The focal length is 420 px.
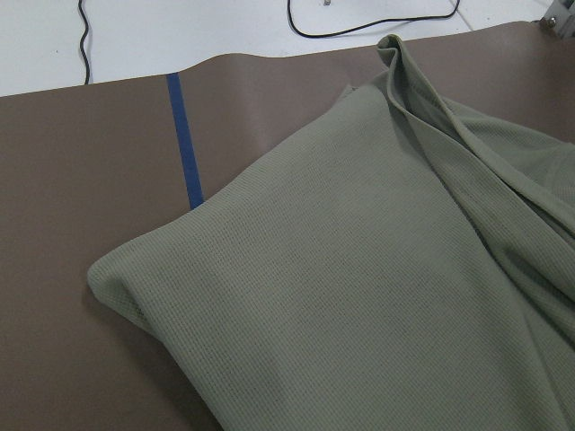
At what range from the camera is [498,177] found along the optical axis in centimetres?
31.2

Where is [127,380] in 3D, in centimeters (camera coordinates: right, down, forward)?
(-9.1, 9.2, 23.7)

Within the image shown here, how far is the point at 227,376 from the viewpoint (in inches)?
9.33

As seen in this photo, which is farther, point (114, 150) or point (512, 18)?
point (512, 18)

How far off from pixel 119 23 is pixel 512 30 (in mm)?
462

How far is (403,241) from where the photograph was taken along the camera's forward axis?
0.289 m

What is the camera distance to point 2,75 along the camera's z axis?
0.480 metres

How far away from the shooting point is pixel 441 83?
1.219 ft

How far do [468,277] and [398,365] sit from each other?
3.11 inches

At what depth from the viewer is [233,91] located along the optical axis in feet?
1.146

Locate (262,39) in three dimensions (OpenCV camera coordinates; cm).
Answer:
(-3.3, -23.0, 54.1)

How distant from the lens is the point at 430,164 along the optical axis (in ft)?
1.062

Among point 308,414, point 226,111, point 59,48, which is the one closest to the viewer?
point 308,414

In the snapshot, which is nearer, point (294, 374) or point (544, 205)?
point (294, 374)

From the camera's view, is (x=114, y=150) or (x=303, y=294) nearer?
(x=303, y=294)

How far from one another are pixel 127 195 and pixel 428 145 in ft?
0.752

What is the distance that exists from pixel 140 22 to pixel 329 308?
47.1cm

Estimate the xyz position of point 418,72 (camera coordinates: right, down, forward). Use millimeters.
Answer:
(101, -113, 324)

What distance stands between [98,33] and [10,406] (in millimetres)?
458

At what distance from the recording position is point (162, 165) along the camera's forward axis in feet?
1.014

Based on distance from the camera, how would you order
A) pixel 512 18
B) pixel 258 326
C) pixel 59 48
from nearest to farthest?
pixel 258 326 < pixel 59 48 < pixel 512 18

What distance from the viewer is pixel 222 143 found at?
1.058ft

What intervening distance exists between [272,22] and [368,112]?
29.3 cm
